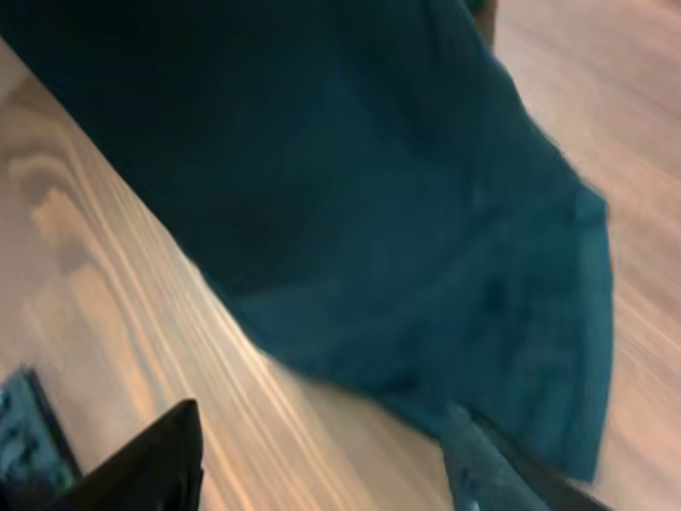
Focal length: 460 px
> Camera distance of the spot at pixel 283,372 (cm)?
About 43.6 cm
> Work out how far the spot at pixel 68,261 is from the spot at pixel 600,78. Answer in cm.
About 61.1 cm
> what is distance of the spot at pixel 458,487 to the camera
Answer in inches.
About 3.4 in
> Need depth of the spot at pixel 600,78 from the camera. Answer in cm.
About 43.7 cm
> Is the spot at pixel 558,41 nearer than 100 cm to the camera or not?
Yes
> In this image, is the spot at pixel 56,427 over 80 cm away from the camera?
No
